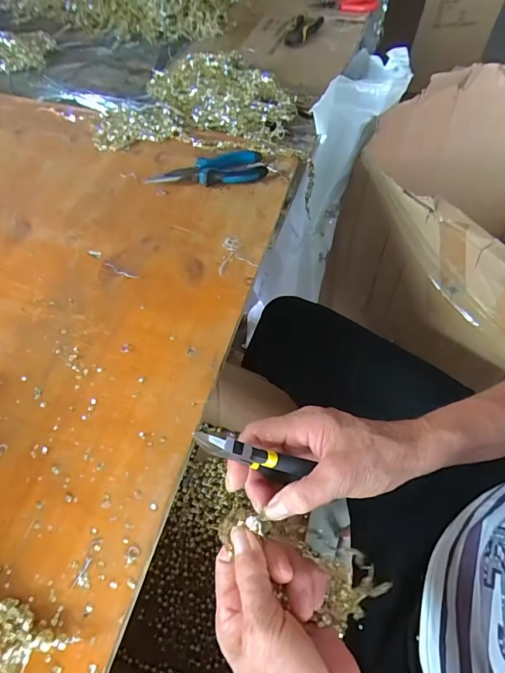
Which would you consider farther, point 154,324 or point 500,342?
point 500,342

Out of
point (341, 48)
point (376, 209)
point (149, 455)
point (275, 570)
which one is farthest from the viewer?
point (341, 48)

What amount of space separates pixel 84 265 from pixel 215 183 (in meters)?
0.194

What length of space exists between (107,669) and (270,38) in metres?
0.925

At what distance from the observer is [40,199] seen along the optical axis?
499 millimetres

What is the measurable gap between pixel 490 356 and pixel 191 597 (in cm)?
66.6

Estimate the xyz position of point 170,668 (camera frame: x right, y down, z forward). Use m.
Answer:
(-0.143, 0.575, 0.702)

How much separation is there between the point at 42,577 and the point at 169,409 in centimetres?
14.9

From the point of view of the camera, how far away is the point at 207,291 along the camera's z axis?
1.414ft

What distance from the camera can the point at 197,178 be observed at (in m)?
0.516

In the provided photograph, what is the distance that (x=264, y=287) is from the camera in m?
0.903

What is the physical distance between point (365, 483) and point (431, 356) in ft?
1.468

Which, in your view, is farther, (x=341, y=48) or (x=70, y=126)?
(x=341, y=48)

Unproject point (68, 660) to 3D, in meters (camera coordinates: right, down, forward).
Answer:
(-0.119, 0.211, 0.263)

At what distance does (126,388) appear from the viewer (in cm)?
36.9

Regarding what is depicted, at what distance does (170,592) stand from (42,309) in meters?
0.618

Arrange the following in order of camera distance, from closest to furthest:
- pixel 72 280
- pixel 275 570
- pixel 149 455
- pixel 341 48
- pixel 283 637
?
pixel 283 637
pixel 275 570
pixel 149 455
pixel 72 280
pixel 341 48

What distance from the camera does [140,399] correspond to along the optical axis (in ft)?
1.193

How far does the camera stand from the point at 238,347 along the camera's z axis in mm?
1058

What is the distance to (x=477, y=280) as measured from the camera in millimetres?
529

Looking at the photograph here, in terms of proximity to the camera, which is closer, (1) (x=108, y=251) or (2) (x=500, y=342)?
(1) (x=108, y=251)

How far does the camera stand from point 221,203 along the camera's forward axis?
50.9 centimetres

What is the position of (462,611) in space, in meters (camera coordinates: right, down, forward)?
(0.149, 0.195, 0.287)
